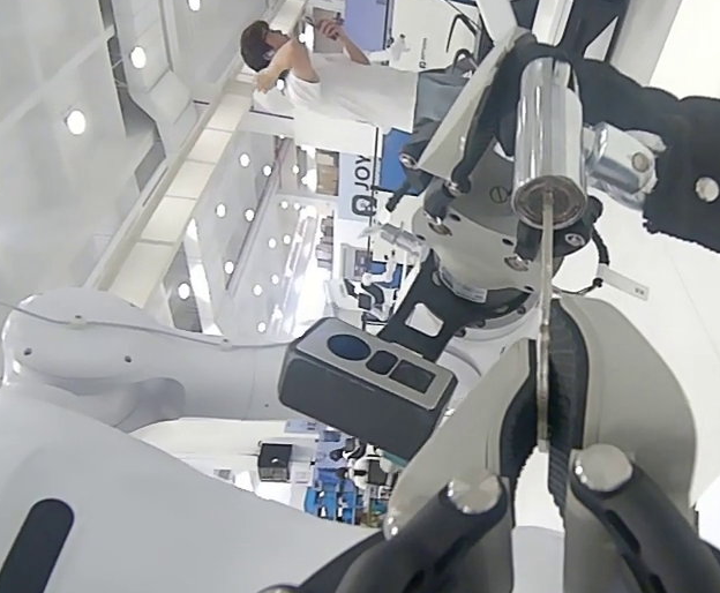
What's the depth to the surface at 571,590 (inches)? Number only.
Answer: 3.3
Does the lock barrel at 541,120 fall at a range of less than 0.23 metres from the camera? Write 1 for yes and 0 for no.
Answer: 1
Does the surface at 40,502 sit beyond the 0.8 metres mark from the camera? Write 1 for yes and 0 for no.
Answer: 0
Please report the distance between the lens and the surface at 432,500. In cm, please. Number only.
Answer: 8.4
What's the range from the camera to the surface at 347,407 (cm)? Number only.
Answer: 23.7
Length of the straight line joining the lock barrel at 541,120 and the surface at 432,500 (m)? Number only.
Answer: 0.114
